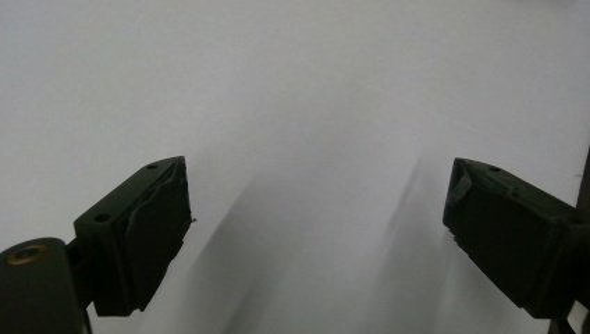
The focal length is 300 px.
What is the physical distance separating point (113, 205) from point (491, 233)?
9.5 cm

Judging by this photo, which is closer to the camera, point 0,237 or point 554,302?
point 554,302

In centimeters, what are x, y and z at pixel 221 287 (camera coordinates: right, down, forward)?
(-2.6, 4.3, 10.8)

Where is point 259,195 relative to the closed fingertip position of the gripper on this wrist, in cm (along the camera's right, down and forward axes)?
(-2.4, 0.9, 1.0)

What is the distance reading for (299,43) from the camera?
0.514 ft

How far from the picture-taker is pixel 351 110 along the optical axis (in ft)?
0.456

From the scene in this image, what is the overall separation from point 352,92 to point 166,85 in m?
0.090

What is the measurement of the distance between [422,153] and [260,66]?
8.7 cm

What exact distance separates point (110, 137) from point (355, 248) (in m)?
0.116

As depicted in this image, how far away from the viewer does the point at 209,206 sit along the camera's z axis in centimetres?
12.0

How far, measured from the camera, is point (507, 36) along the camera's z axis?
15.3 centimetres

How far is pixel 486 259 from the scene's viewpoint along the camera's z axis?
83 mm

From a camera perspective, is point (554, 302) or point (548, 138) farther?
point (548, 138)

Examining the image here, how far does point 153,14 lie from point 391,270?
0.579 ft

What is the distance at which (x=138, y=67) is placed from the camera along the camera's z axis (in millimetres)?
151

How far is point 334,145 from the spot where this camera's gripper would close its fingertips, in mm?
23

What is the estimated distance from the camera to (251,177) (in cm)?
12.5

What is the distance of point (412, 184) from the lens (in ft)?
0.401

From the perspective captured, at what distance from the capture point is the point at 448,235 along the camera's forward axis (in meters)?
0.114

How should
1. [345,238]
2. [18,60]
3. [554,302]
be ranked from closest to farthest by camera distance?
[554,302] → [345,238] → [18,60]

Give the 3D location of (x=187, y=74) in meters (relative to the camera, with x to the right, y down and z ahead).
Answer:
(-0.053, -0.046, 0.149)

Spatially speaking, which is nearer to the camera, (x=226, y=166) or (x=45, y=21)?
(x=226, y=166)

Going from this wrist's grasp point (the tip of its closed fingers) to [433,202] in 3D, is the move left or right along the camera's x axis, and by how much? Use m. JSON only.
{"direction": "right", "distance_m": 0.045}

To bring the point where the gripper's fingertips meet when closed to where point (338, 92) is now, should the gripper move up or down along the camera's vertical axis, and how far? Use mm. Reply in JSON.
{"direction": "up", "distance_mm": 37}

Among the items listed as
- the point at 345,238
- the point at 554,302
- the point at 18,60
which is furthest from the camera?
the point at 18,60

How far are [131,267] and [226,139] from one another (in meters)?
0.078

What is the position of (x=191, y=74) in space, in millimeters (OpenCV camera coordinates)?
(-51, -46, 149)
